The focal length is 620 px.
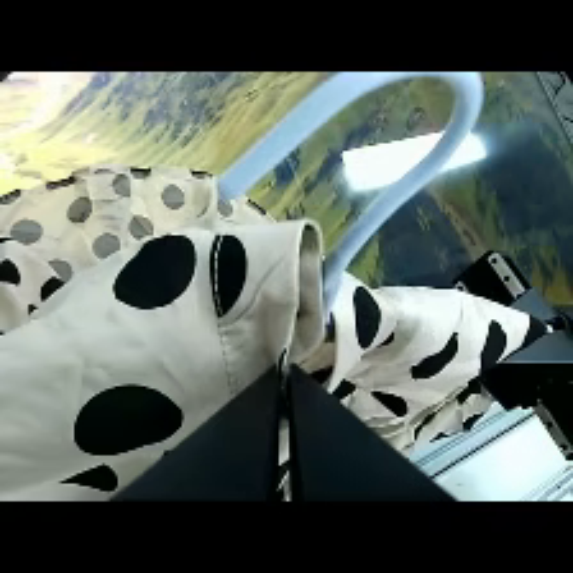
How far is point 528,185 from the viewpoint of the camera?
0.990 metres

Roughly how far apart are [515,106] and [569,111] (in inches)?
5.47

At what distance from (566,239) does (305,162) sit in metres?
0.492

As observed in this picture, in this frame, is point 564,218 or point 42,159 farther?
point 564,218

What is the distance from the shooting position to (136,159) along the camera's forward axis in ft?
2.188

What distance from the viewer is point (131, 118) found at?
682mm

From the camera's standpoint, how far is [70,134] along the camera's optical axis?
64.3 cm

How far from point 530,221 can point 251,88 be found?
0.498m

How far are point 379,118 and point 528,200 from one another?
0.297 metres

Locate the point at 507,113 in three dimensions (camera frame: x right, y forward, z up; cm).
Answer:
(39.7, 101.2, 30.2)

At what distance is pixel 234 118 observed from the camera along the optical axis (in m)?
0.743

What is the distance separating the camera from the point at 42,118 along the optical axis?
63.5 cm

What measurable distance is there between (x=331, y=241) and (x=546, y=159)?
1.620ft

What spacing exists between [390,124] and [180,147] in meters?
0.337

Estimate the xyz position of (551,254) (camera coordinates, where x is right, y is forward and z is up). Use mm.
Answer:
(449, 971, 67)

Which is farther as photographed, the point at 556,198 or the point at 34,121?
the point at 556,198

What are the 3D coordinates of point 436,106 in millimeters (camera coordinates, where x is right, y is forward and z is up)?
(257, 933, 290)

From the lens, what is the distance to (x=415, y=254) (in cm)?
83.1

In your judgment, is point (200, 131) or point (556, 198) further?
point (556, 198)

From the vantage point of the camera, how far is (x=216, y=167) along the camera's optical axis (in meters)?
0.710

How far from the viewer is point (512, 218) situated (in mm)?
953
